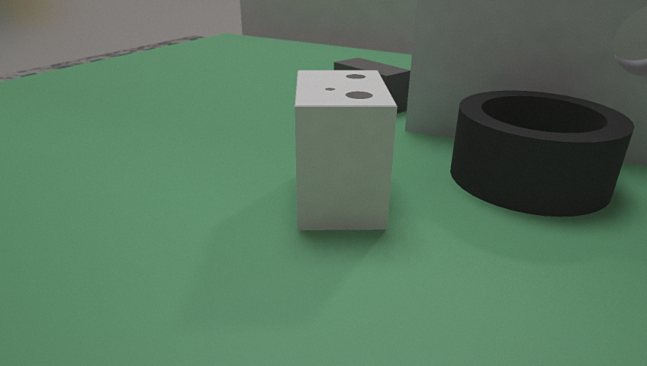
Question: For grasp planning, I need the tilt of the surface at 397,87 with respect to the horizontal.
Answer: About 90 deg

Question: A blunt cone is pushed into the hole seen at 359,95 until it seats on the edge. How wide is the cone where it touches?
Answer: About 1.5 cm

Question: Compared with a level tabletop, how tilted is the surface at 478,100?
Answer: About 0 deg

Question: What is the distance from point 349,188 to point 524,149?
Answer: About 10.5 cm

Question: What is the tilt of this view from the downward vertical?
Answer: About 63 deg

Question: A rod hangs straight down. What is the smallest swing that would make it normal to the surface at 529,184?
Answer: About 90 deg

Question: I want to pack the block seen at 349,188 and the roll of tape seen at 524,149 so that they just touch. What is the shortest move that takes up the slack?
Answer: About 5.6 cm

